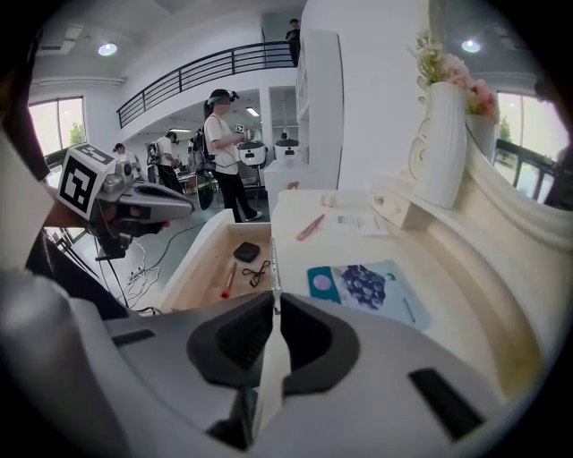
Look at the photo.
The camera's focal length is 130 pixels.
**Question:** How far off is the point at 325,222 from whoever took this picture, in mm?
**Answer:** 303 mm

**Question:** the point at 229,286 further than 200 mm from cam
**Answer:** Yes

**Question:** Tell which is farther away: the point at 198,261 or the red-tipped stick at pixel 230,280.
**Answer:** The red-tipped stick at pixel 230,280

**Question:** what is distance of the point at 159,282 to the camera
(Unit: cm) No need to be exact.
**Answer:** 101 cm

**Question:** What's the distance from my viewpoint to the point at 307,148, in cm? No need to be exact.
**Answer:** 140 cm

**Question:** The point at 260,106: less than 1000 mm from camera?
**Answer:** No

